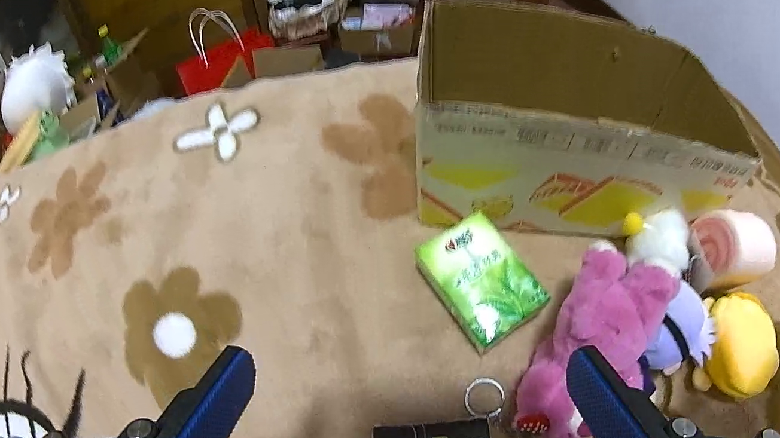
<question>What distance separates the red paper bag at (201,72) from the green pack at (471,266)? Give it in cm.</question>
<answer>Roughly 77.0 cm.</answer>
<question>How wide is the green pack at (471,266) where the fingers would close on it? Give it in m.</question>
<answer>0.053 m</answer>
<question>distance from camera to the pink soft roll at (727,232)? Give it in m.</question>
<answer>That's 0.182 m.</answer>
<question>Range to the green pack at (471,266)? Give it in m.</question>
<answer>Maybe 0.220 m.</answer>
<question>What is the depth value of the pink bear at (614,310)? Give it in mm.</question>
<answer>About 151 mm from the camera.</answer>
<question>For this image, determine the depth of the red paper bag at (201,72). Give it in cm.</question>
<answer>I'd say 65.7 cm.</answer>
